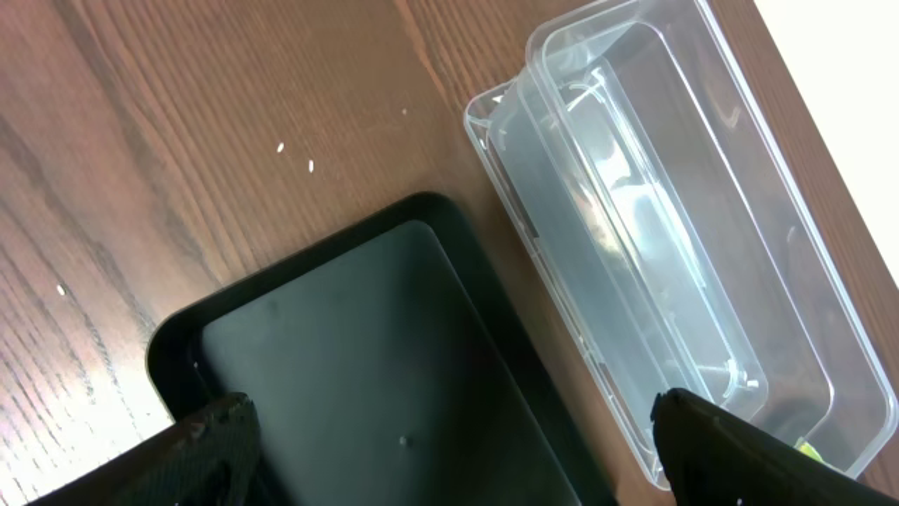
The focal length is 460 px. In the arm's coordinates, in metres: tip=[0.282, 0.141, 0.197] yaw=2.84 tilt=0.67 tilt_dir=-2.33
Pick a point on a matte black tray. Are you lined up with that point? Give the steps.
Matte black tray: at (367, 338)
Spot straight below the gripper: (343, 348)
Gap right in the image: about 0.015 m
Gap up in the image: about 0.007 m
Image right, in the arm's axes = (cos(yaw), sin(yaw)) = (cos(2.84), sin(2.84)) = (-0.955, 0.297)
Image up, in the arm's axes = (-sin(yaw), cos(yaw)) = (-0.297, -0.955)
Move = gap right * image right + gap up * image up = 0.015 * (-0.955, 0.297) + 0.007 * (-0.297, -0.955) = (-0.016, -0.002) m
Goal = tip + move = (0.282, 0.141) + (-0.016, -0.002) = (0.266, 0.139) m
Distance to move = sqrt((-0.016)^2 + (-0.002)^2) = 0.016 m
Lined up (within 0.02 m)? 0.016 < 0.02, so yes
